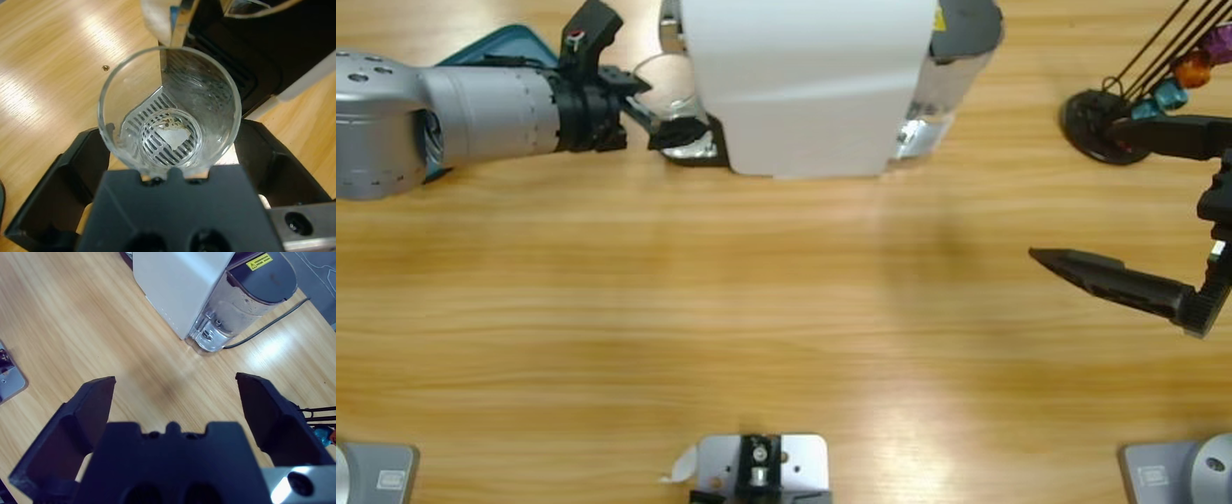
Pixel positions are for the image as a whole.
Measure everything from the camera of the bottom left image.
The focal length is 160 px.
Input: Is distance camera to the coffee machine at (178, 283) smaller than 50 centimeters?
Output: yes
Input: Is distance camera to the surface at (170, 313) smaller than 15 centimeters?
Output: no
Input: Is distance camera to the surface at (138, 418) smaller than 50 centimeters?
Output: yes
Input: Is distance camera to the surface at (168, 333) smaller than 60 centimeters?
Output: yes
